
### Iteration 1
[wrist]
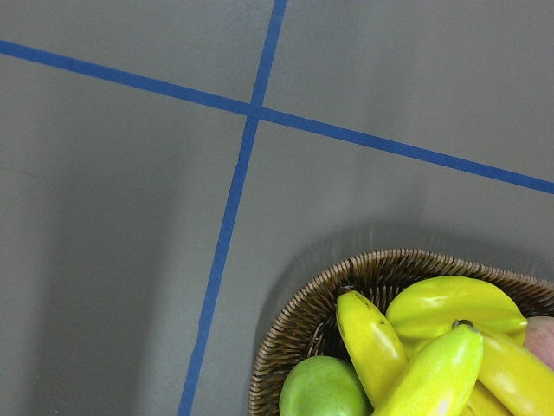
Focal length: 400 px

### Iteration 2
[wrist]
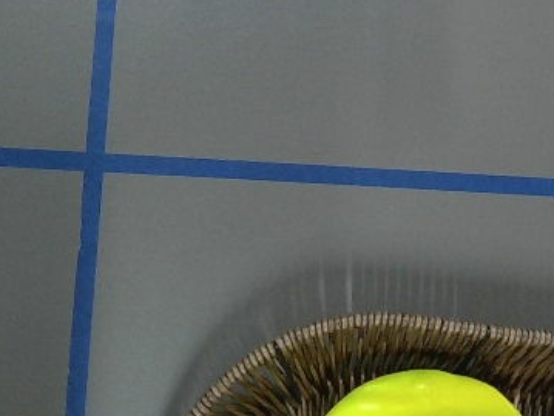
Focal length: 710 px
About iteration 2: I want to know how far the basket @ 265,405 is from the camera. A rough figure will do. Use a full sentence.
The basket @ 265,405 sits 37 cm from the camera.
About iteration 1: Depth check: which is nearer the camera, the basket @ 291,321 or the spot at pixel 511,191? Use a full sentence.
When the basket @ 291,321 and the spot at pixel 511,191 are compared by distance to the camera, the closer is the basket @ 291,321.
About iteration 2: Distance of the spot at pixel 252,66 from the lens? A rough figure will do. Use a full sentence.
Relative to the camera, the spot at pixel 252,66 sits at a depth of 38 cm.
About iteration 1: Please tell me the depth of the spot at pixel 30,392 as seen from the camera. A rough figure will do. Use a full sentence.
The spot at pixel 30,392 lies at roughly 31 cm from the camera.
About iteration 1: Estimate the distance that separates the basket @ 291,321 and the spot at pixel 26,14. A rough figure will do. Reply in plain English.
Straight-line distance, the basket @ 291,321 to the spot at pixel 26,14: 31 cm.
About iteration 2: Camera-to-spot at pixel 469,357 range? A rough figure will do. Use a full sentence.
Relative to the camera, the spot at pixel 469,357 sits at a depth of 36 cm.
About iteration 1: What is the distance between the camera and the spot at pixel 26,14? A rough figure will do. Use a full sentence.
The spot at pixel 26,14 lies at roughly 30 cm from the camera.
